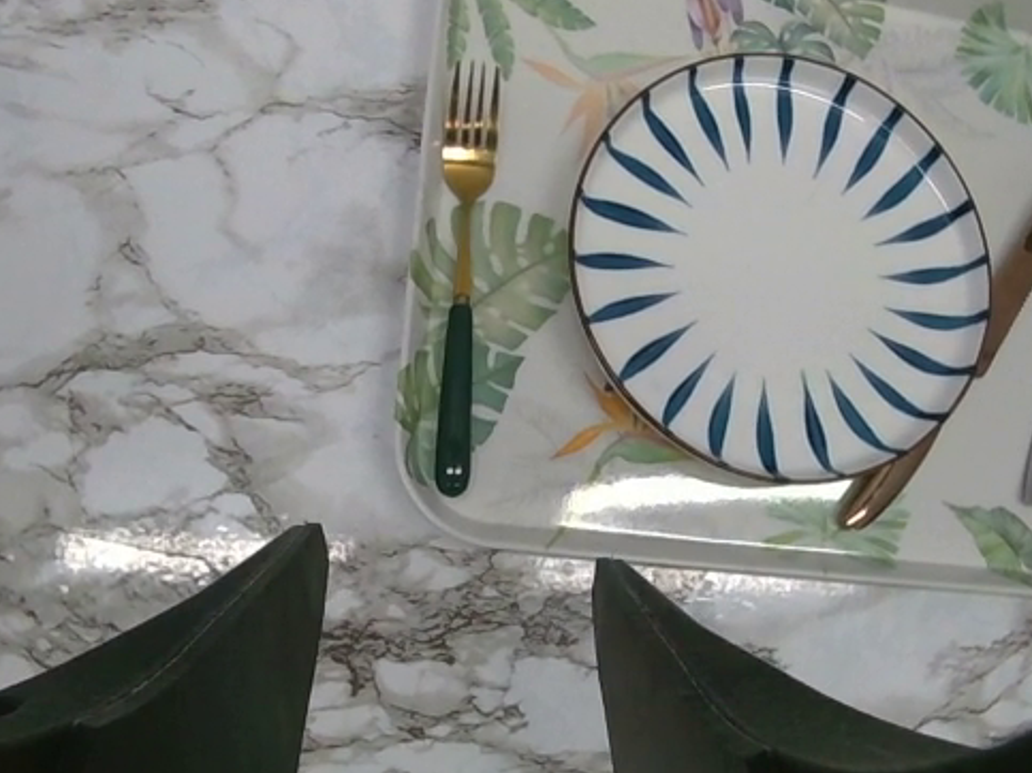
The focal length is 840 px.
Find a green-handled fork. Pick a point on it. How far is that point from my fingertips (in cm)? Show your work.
Where the fingertips would meet: pixel (448, 581), depth ≈ 14.9 cm
Green-handled fork: pixel (471, 118), depth ≈ 37.5 cm
Forward = object depth - fingertip depth = 37.5 - 14.9 = 22.6 cm
Right of the fingertips ≈ 0.0 cm
Down from the fingertips ≈ -18.0 cm
Straight-line distance = √(forward² + right² + down²) = √(22.6² + 0.0² + (-18.0)²) = 28.9 cm
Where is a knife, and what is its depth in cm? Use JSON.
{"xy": [879, 485], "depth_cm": 38.3}
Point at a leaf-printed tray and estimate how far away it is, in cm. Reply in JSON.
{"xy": [1026, 82], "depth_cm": 43.0}
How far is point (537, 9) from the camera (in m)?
0.40
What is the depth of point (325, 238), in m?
0.37
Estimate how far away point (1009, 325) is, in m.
0.40
